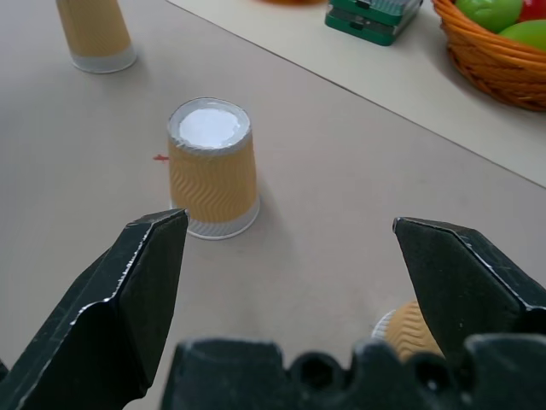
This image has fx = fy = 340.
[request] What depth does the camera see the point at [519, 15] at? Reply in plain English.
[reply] From the lens, the point at [519, 15] is about 0.418 m away.
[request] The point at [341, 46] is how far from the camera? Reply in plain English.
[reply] The camera is separated from the point at [341, 46] by 0.461 m.
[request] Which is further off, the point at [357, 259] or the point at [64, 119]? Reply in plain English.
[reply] From the camera's viewpoint, the farther of the point at [357, 259] and the point at [64, 119] is the point at [64, 119].
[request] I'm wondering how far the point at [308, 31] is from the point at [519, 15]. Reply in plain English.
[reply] In the real scene, the point at [519, 15] and the point at [308, 31] are separated by 0.262 m, point to point.
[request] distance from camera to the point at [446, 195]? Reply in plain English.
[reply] The scene depth at the point at [446, 195] is 0.305 m.
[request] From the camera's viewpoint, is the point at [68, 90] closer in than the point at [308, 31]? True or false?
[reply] true
